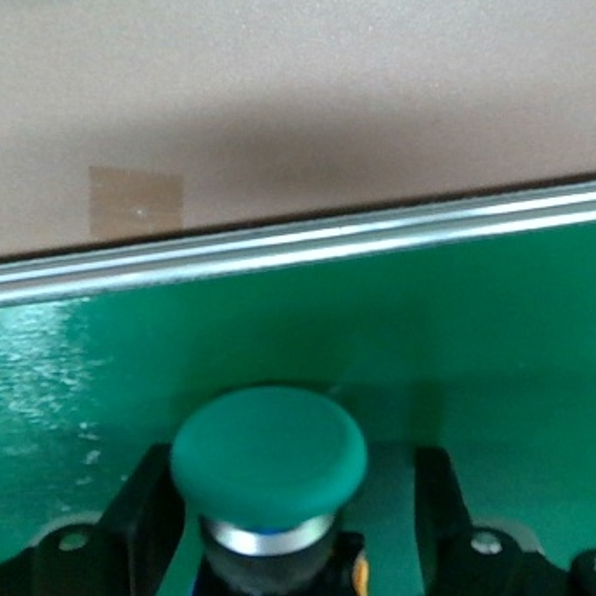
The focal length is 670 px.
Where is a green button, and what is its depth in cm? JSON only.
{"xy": [271, 456], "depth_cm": 12.8}
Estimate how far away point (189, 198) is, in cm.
21.0
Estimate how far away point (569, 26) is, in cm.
19.2
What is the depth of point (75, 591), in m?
0.098
